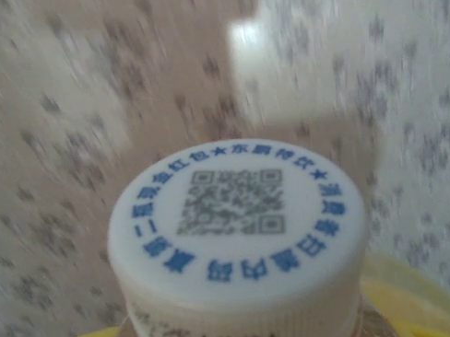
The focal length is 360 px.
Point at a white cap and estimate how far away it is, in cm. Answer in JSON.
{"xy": [238, 235], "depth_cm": 5.9}
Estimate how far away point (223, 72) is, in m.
0.25
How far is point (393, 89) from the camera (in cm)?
27.2
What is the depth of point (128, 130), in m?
0.27
